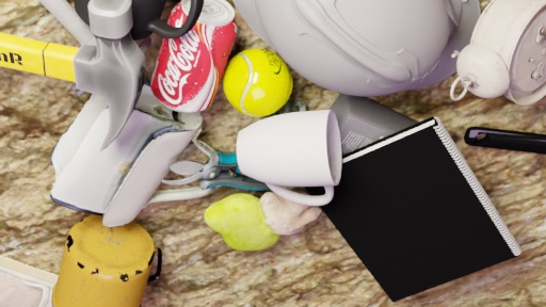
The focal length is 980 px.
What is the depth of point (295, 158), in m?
0.905
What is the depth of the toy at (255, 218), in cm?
104.7
